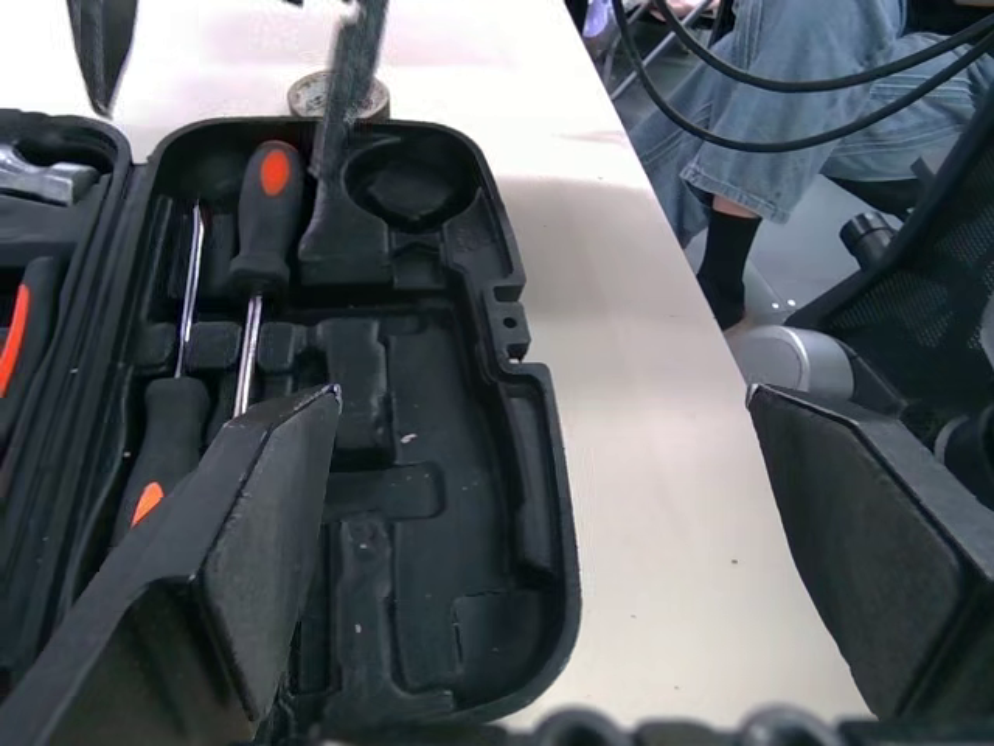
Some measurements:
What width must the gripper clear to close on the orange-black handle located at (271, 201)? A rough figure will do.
Width-wise, the orange-black handle located at (271, 201) comes in at 23 mm.
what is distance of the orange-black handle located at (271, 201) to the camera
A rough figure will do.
Looking through the camera, the orange-black handle located at (271, 201) is about 244 mm away.
